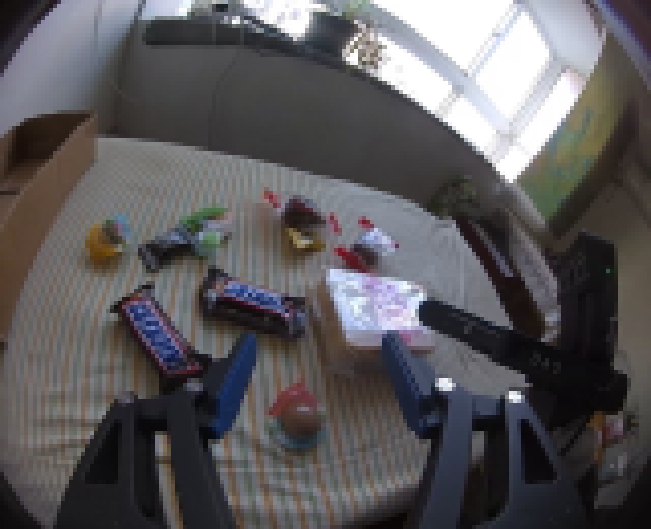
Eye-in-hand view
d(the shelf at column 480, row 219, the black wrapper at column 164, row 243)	49.0 inches
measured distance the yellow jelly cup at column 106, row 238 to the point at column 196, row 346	4.5 inches
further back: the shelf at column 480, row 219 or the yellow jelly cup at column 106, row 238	The shelf
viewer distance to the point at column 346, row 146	26.9 inches
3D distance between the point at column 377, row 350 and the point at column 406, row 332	1.2 inches
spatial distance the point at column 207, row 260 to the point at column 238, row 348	4.8 inches
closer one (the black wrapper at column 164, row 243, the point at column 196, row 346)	The point at column 196, row 346
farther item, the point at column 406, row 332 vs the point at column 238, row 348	The point at column 406, row 332
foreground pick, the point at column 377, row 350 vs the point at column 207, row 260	The point at column 377, row 350
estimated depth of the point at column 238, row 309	6.5 inches
